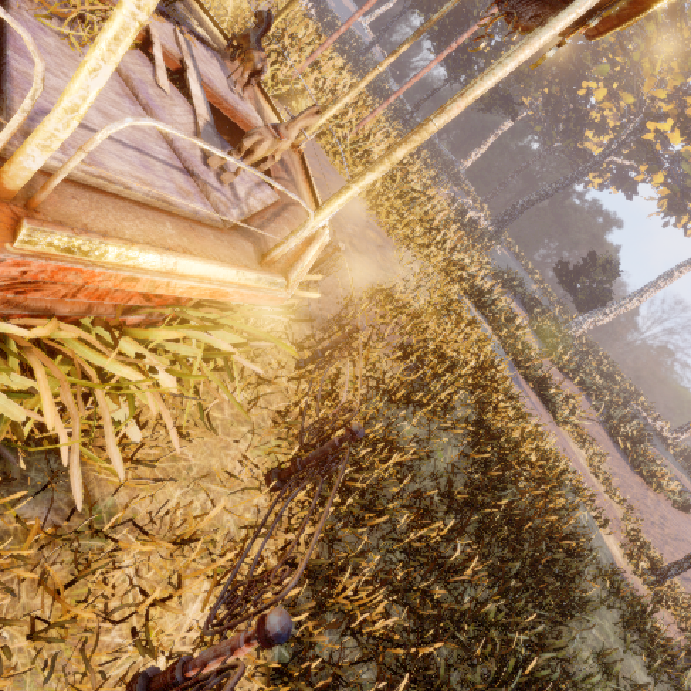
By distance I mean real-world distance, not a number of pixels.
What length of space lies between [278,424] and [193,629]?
196 centimetres

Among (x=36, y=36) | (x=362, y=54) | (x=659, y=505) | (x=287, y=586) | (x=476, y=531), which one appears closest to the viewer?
(x=287, y=586)

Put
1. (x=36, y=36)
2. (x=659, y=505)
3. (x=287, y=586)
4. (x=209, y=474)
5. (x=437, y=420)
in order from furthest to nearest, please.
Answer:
1. (x=659, y=505)
2. (x=437, y=420)
3. (x=209, y=474)
4. (x=36, y=36)
5. (x=287, y=586)

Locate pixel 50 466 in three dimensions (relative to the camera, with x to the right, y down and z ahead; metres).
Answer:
(-2.04, 0.82, 3.34)

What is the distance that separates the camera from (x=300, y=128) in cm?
420

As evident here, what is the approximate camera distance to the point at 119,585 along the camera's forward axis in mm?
3377

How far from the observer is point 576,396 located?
1907 centimetres

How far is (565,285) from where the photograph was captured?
34.6 metres

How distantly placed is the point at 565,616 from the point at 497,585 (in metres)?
1.39

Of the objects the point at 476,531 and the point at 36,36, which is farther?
the point at 476,531

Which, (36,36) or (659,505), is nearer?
(36,36)

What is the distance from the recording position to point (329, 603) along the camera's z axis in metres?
4.56

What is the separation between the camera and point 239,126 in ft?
21.4

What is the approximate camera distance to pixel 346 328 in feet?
24.8

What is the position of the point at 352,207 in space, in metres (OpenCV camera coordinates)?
(0.18, -3.15, 10.05)

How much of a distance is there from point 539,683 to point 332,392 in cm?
373

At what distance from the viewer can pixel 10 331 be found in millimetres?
2644

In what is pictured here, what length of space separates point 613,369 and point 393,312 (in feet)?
117

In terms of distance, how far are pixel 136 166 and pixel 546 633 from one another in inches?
267

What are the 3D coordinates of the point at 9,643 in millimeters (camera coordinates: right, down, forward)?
(-1844, 1621, 2756)

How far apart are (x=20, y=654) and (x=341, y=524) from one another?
3130 millimetres

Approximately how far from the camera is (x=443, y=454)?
23.2 feet

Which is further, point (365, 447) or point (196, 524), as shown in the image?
point (365, 447)
